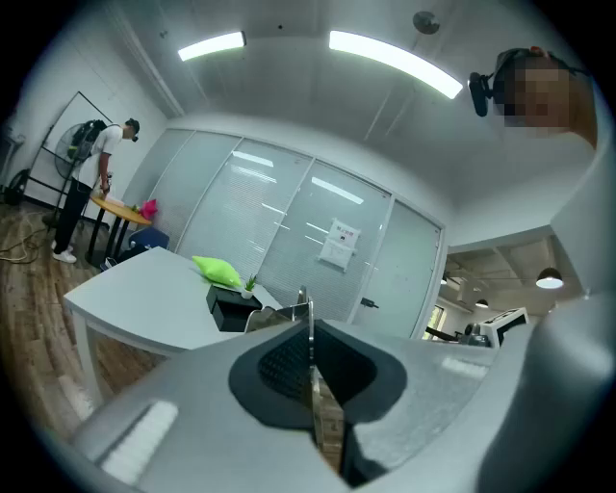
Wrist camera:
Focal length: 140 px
Relative to the camera, the green cushion @ (218, 272) sits at a depth of 0.82 m.
The distance separating the black box @ (229, 308) and the green cushion @ (218, 272) is roughly 0.35 m.
Along the camera's viewing axis, the point at (414, 292) is 1.48 m out.
In this image, the depth of the black box @ (229, 308) is roughly 0.57 m.
The depth of the small plant @ (251, 283) is 0.70 m.
From where the picture was taken, the point at (391, 308) is about 1.44 m away.
Along the camera's viewing axis, the point at (197, 319) is 0.41 m out.
Measured from the camera, the point at (354, 157) is 1.67 m away.
